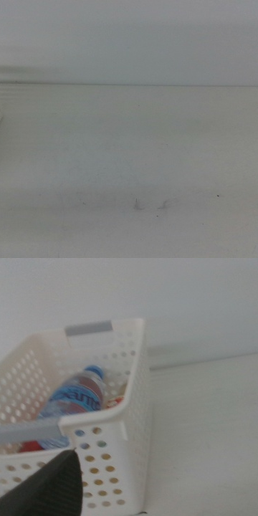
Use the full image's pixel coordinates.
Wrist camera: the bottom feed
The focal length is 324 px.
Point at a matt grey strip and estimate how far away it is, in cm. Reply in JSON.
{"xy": [89, 328], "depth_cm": 48.6}
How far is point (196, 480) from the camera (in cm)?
37.4
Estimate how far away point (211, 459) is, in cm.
40.0
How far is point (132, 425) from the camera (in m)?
0.313
